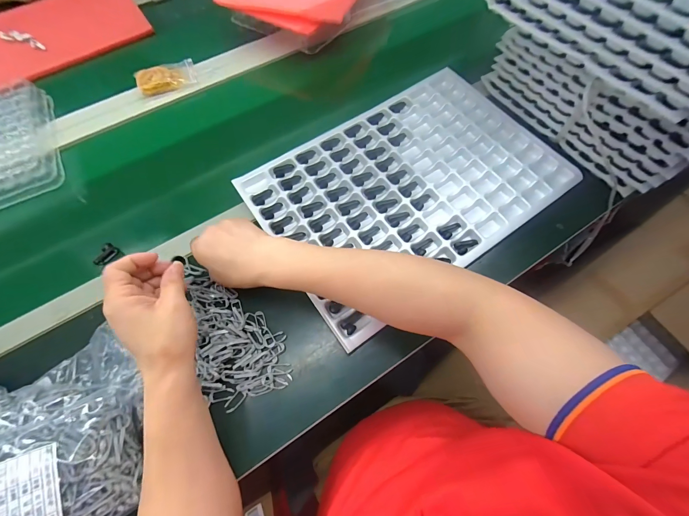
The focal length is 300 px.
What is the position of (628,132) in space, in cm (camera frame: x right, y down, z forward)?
(40.6, -18.0, 42.2)

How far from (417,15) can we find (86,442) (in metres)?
1.020

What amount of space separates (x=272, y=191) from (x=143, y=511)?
41.1 cm

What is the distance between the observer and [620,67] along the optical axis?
0.351 metres

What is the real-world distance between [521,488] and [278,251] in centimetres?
30.2

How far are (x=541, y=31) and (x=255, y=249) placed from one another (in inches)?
19.21

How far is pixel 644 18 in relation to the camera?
0.315 m

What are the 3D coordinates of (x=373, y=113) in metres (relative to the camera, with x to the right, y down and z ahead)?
(0.053, -0.268, 0.546)

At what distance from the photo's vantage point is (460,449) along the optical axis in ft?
0.939

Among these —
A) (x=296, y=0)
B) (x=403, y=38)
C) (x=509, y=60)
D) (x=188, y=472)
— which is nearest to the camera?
(x=188, y=472)

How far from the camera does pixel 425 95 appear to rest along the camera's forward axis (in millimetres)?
565

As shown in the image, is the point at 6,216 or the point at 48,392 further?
the point at 6,216

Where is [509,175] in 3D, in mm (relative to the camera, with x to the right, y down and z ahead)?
(279, -140, 498)

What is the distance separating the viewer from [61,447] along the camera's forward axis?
293 mm

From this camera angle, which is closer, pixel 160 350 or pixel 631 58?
pixel 160 350

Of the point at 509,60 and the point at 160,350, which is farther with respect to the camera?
the point at 509,60

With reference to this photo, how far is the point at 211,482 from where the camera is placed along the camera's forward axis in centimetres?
29.6

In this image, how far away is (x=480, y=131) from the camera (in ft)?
1.696

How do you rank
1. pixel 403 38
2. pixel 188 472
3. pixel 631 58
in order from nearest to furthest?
pixel 188 472 → pixel 631 58 → pixel 403 38

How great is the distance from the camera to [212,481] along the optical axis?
29.8cm

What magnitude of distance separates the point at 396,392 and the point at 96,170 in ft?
2.363

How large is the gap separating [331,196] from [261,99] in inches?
13.51

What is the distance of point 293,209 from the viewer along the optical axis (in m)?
0.465
